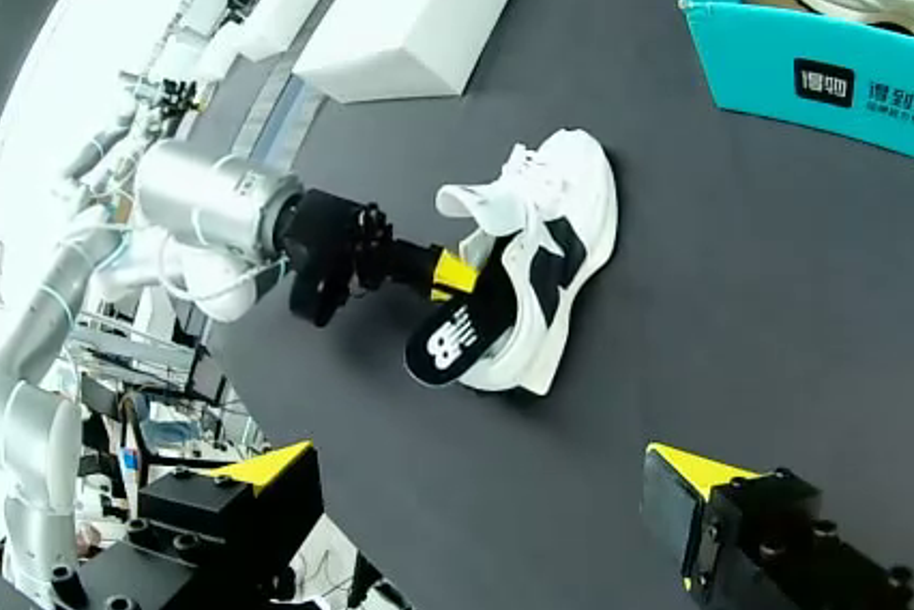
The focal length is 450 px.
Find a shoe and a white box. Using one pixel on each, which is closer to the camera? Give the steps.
Shoe: pixel (552, 198), depth: about 42.6 cm
White box: pixel (404, 33), depth: about 55.2 cm
Compare the depths: 42.6 < 55.2
Closer: shoe
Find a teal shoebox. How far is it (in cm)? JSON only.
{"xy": [777, 59], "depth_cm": 29.1}
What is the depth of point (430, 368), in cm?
39.1
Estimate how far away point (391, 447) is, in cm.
55.9
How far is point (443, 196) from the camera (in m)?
0.382
